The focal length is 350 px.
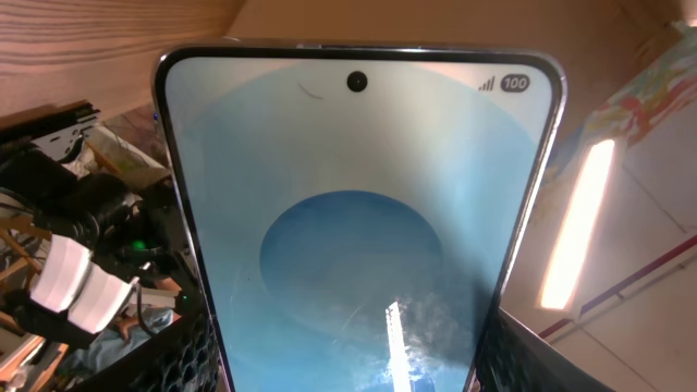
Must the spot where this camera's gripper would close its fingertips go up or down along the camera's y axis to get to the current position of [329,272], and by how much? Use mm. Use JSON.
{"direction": "up", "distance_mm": 17}

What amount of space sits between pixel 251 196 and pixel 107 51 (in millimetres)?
554

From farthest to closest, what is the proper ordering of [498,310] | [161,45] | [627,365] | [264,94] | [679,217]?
[627,365]
[679,217]
[161,45]
[498,310]
[264,94]

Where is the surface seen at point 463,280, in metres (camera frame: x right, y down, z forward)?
(0.026, 0.019, 0.080)

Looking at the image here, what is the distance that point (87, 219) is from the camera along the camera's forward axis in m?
0.400

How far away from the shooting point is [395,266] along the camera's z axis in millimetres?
78

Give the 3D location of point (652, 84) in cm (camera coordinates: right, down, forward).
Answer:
(191.3, -70.9, 220.0)

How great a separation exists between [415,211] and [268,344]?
0.053m

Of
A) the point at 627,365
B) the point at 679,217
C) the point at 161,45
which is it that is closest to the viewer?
the point at 161,45

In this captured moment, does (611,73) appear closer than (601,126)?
Yes

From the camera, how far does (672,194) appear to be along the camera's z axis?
2.207 meters

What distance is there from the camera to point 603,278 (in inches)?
97.97

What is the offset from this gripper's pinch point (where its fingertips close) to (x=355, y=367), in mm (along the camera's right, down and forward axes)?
(3, 13, 0)

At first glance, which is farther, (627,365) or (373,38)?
(627,365)

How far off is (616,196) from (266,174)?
2967 millimetres

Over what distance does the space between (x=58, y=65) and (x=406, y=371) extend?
0.529 meters

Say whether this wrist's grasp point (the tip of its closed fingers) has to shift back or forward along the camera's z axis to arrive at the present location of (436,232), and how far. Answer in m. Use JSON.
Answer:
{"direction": "back", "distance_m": 0.021}

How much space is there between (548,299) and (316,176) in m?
2.887

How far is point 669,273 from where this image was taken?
2.246 metres

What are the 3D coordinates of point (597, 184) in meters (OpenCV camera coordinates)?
(1.623, -0.081, 2.288)

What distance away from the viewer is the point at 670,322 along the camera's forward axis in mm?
2222

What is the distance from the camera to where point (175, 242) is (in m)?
0.341

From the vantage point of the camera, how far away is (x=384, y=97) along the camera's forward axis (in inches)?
2.41

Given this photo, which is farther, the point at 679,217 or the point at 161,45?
the point at 679,217

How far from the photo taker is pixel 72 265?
0.418m

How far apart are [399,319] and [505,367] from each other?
2.5 centimetres

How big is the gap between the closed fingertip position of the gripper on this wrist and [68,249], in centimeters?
45.5
